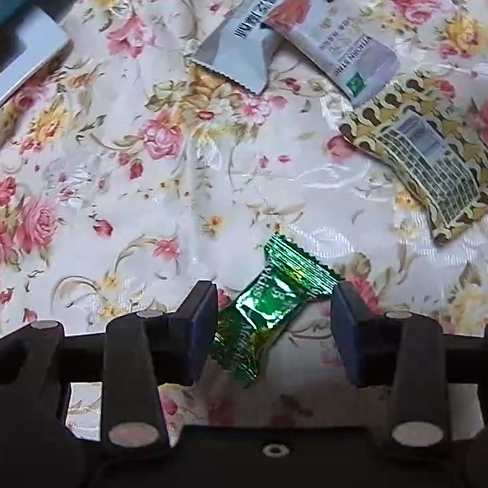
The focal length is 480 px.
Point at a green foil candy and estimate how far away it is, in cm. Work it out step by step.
Pixel: (292, 276)
Edges: (224, 368), (308, 254)
Apparent size = sqrt((308 - 224)^2 + (368 - 254)^2) = 142 px
Actual size: about 5.7 cm
Distance = focal length * actual size / apparent size = 480 * 5.7 / 142 = 19.3 cm
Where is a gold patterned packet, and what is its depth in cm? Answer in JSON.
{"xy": [439, 157], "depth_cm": 18.6}
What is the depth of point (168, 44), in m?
0.238
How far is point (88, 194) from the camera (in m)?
0.217
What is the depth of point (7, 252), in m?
0.209
